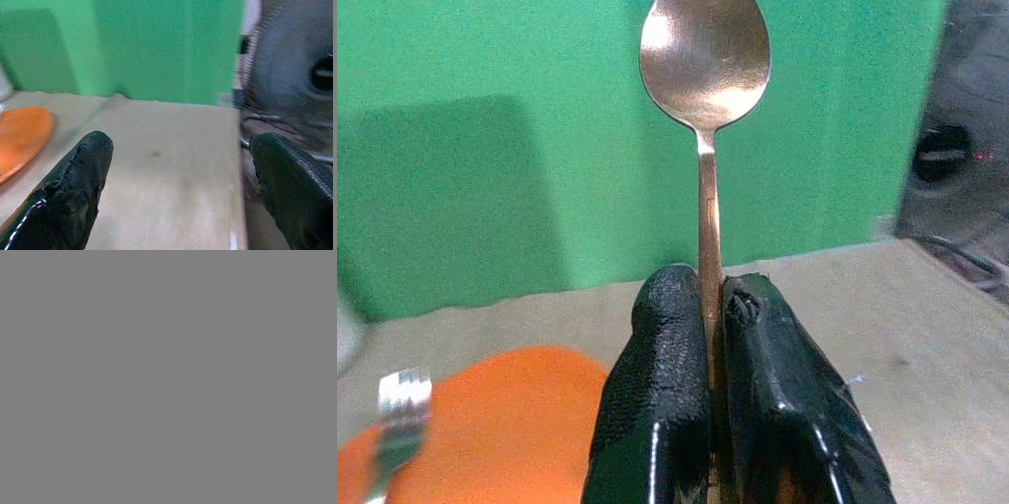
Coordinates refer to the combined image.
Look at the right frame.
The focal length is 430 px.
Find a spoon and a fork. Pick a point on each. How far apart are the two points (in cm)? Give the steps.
Spoon: at (704, 64), depth ~ 12.2 cm
Fork: at (399, 420), depth ~ 26.9 cm
Difference across the image ~ 24.3 cm
Depth difference = 26.9 - 12.2 = 14.7 cm
Total distance = sqrt(difference across the image**2 + depth difference**2) = sqrt(24.3**2 + 14.7**2) = 28.4 cm
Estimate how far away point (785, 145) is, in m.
0.377
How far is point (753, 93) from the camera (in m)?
0.122
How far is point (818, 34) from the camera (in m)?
0.337
